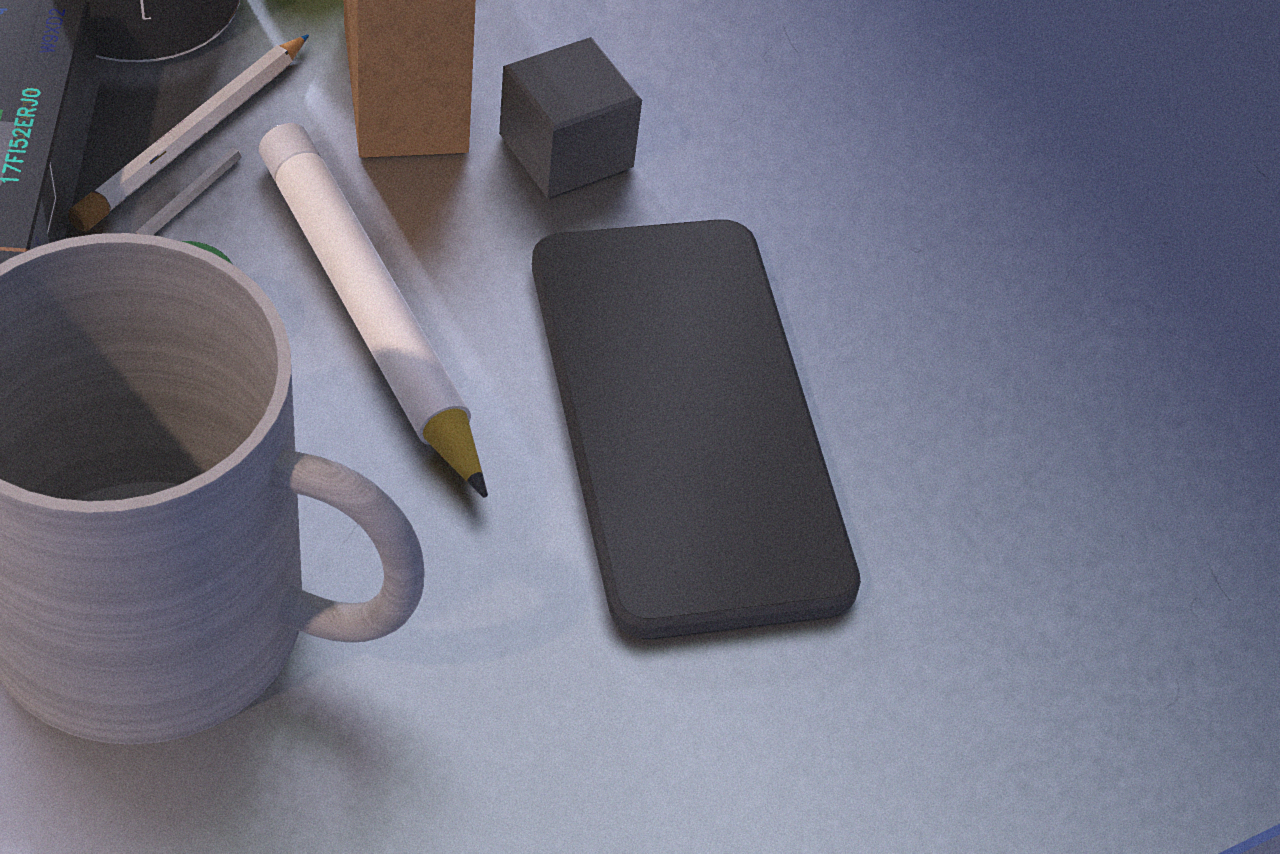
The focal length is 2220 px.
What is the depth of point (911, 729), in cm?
59.0
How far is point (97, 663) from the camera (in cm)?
53.6
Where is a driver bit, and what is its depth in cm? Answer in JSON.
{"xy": [190, 193], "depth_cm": 67.9}
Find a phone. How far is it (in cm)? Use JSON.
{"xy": [690, 430], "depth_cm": 63.5}
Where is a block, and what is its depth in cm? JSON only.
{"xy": [569, 116], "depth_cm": 67.6}
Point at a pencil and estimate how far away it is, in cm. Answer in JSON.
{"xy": [182, 136], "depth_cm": 68.9}
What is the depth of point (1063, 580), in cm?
62.4
